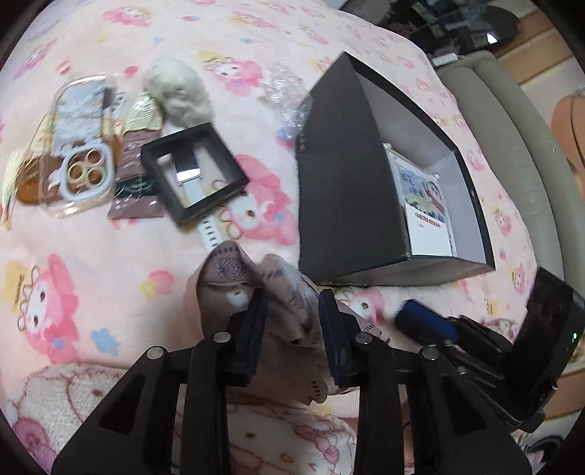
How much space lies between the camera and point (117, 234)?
12.7cm

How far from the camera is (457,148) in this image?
317 millimetres

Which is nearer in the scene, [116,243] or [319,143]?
[116,243]

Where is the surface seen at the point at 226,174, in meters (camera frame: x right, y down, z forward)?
(-0.053, -0.054, 0.177)

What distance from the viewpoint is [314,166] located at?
209 mm

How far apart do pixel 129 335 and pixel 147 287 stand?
0.038m

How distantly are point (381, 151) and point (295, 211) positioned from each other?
9.7 cm

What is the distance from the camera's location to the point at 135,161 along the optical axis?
145 mm

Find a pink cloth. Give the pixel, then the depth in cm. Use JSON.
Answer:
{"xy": [249, 289], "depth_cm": 11.9}

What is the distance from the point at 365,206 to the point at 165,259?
144 millimetres

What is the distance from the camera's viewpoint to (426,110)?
1.771 feet

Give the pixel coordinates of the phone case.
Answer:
(80,154)

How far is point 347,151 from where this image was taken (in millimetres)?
173

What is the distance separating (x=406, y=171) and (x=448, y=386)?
0.971 feet

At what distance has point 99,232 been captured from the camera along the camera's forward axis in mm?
119

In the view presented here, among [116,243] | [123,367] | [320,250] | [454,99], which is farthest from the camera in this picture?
[454,99]

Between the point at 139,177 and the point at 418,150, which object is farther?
the point at 418,150

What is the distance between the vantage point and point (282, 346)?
0.119 meters

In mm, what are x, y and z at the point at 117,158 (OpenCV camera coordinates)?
(-144, -67, 137)
